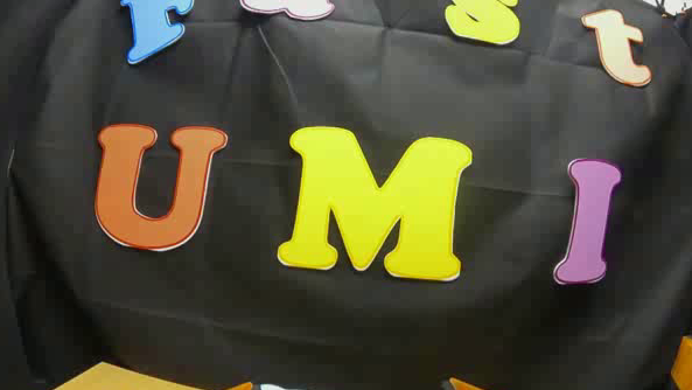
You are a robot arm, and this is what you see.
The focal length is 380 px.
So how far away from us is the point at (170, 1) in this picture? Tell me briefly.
In this image, the depth of the point at (170, 1) is roughly 756mm.
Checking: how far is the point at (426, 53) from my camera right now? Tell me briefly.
The point at (426, 53) lies at roughly 715mm from the camera.
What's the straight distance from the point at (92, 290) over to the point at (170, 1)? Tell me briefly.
The direct distance between the point at (92, 290) and the point at (170, 1) works out to 804mm.
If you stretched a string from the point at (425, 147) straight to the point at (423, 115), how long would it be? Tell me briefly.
Going straight from the point at (425, 147) to the point at (423, 115) covers 75mm.
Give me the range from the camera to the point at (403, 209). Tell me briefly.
The depth of the point at (403, 209) is 664mm.
